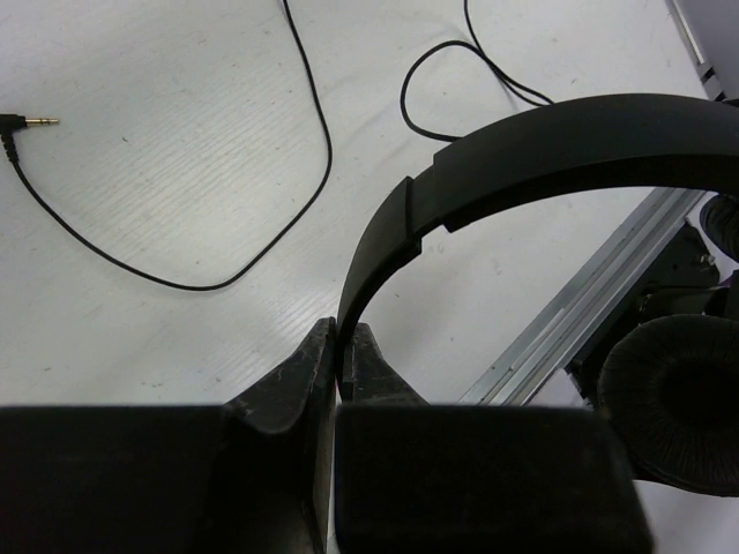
Report the depth value at the surface at x=658, y=60. Report lengths in m.
0.421
Tell me how far into the scene the headband near x=543, y=151 sits, measured from the camera. Report lengths in m.
0.084
Estimate the distance from the camera to the plug near x=35, y=121. Report lengths in m.
0.235
What's the depth of the surface at x=519, y=502 in this frame (m)?
0.030
Estimate how far from the lens the surface at x=489, y=260 is. Report lengths in m.
0.351
Tell me how far into the scene the surface at x=589, y=314 sits, measured from the camera. Report lengths in m.
0.393
Tell me: the surface at x=98, y=293 or the surface at x=316, y=242, which is nearer the camera?
surface at x=98, y=293
Judge whether the surface at x=128, y=203 lies more than 0.6 m away from the camera. True or false?
false
